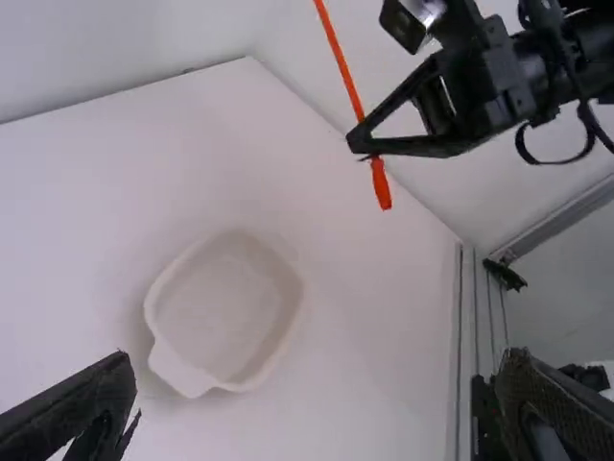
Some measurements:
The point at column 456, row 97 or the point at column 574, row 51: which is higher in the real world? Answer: The point at column 574, row 51.
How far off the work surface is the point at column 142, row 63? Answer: 2.8cm.
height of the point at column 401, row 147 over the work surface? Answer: 27.8cm.
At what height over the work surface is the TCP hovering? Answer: 28.6cm.
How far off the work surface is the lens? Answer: 36.2cm.
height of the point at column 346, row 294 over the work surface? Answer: 0.0cm.
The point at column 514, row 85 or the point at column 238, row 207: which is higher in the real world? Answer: The point at column 514, row 85.
